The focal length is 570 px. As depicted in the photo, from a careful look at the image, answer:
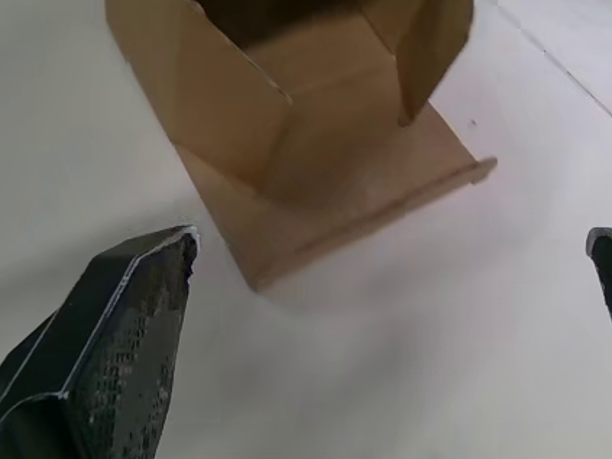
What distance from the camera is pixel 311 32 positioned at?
0.796 ft

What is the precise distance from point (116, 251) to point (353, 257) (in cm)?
11.7

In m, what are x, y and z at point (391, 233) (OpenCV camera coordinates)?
(0.030, 0.001, 0.201)

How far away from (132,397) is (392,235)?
0.140m

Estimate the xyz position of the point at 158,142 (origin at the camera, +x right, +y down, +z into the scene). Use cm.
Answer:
(-5.0, -2.9, 19.0)

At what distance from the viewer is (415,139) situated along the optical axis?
0.757 ft

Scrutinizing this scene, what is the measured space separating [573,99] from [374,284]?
0.551 feet

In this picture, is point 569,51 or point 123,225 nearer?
point 123,225

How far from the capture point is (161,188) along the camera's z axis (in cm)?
18.0

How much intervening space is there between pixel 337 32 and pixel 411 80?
0.041 meters

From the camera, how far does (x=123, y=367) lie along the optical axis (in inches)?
2.79

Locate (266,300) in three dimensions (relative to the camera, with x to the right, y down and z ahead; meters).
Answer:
(-0.012, 0.022, 0.174)

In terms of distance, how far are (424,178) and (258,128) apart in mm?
82

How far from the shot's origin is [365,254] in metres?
0.193

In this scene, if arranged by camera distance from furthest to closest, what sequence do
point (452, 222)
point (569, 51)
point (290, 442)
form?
point (569, 51)
point (452, 222)
point (290, 442)

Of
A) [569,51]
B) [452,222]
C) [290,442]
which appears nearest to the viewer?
[290,442]

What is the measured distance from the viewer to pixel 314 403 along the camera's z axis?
0.526ft

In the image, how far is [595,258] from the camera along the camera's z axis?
102 millimetres

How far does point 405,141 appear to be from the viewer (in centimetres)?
22.9

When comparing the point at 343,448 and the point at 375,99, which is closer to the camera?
the point at 343,448

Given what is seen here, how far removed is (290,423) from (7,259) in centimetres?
8.9

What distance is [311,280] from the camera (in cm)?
18.3
